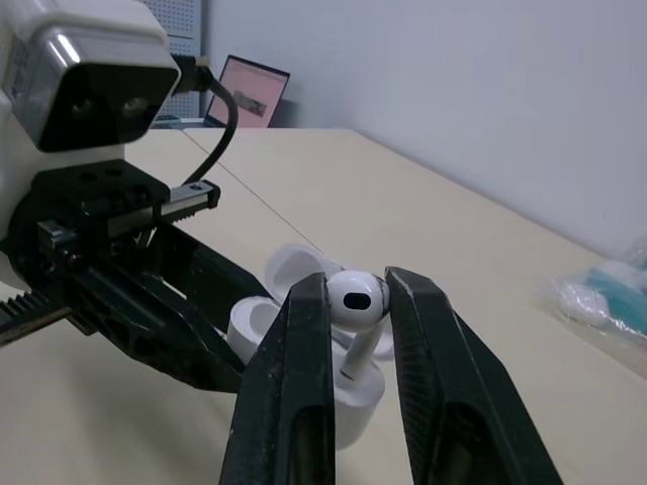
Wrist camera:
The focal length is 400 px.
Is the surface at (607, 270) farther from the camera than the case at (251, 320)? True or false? true
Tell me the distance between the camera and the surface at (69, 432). 21 cm
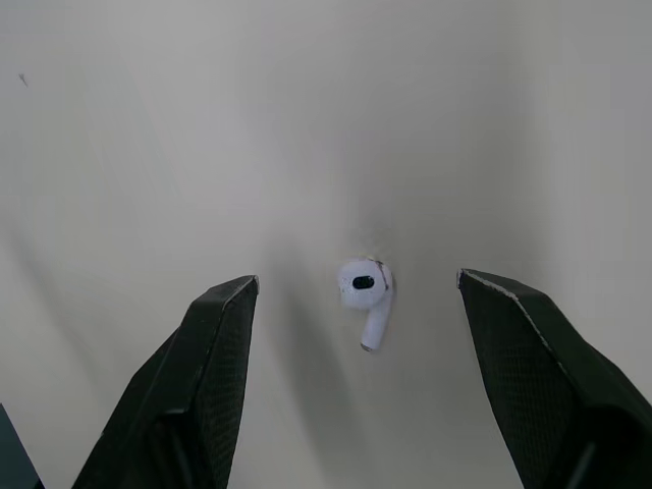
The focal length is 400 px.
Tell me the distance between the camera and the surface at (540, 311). 7 cm
